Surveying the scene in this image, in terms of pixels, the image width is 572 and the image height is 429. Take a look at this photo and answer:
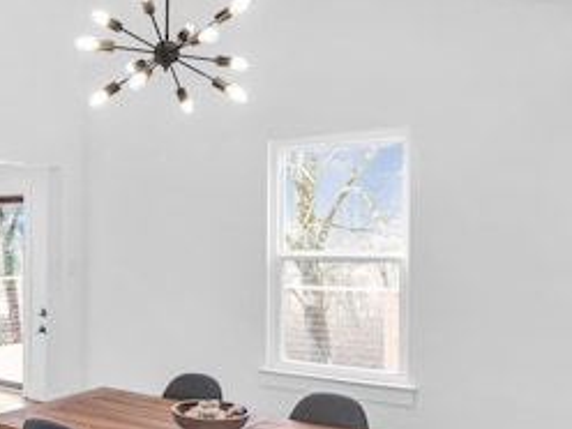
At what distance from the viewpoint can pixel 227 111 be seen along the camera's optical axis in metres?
4.76

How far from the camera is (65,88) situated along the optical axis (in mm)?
5146

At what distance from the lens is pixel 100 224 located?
5228mm

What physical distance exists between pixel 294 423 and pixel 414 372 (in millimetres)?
1288

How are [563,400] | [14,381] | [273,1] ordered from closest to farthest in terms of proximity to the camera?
1. [563,400]
2. [273,1]
3. [14,381]

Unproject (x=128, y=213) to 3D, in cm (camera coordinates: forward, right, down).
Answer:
(511, -114, -1)

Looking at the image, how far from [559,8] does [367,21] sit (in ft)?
3.11

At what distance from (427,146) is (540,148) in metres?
0.54

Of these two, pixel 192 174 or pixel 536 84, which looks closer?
pixel 536 84

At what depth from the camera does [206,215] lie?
190 inches

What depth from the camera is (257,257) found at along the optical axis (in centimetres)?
466

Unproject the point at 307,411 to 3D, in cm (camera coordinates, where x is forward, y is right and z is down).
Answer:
(323, 8, 87)

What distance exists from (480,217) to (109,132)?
2.60m

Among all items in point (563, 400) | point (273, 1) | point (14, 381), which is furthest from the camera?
point (14, 381)

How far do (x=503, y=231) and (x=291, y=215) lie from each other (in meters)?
1.22

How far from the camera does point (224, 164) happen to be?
4764 millimetres

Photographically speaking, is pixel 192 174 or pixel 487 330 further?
pixel 192 174

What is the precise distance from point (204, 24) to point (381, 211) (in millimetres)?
1746

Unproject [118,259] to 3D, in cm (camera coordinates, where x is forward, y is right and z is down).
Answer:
(514, -122, 33)

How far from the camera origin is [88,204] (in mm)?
5293

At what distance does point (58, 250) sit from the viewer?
518 cm

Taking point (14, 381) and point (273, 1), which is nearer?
point (273, 1)

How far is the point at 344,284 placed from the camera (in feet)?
14.7
